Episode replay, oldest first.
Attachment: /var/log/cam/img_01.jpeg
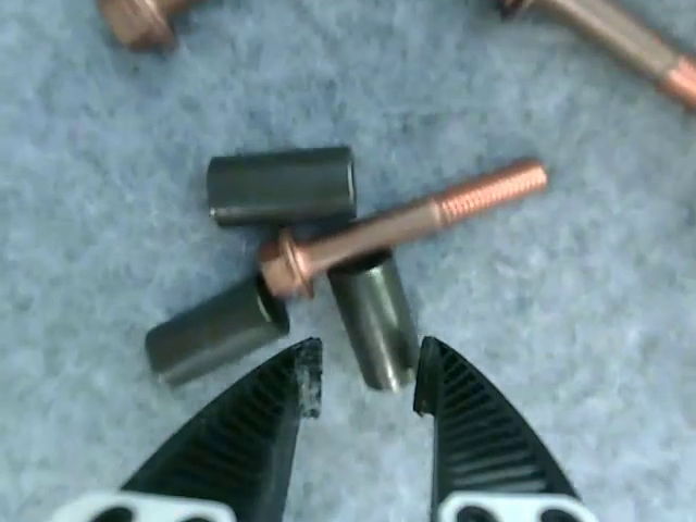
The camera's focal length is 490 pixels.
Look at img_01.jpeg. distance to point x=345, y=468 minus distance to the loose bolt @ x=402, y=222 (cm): 3.0
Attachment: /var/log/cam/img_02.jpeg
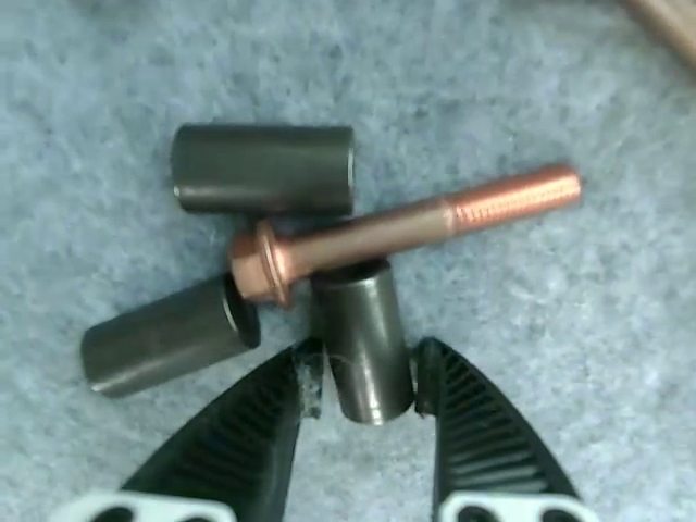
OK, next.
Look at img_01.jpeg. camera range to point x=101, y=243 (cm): 13.2
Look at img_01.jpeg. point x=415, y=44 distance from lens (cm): 11.8
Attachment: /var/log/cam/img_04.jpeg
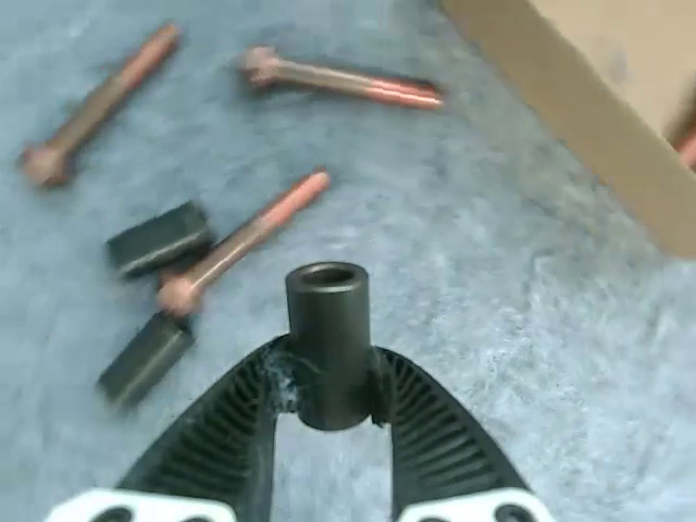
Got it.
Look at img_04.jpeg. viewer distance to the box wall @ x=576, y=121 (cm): 17.0
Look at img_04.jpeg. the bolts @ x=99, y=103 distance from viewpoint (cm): 17.7
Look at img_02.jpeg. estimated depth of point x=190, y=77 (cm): 10.0
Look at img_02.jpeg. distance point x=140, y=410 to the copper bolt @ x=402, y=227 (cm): 7.9
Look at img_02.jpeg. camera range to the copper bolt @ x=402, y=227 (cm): 10.2
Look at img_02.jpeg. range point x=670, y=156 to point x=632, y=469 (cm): 8.1
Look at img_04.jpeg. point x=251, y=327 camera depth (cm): 19.0
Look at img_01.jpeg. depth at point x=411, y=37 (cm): 11.8
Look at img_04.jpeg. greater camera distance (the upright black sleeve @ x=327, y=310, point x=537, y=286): point x=537, y=286
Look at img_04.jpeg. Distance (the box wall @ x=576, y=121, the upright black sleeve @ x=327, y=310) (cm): 12.1
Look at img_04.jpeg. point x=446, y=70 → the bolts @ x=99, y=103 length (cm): 12.8
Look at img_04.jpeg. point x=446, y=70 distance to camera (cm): 18.7
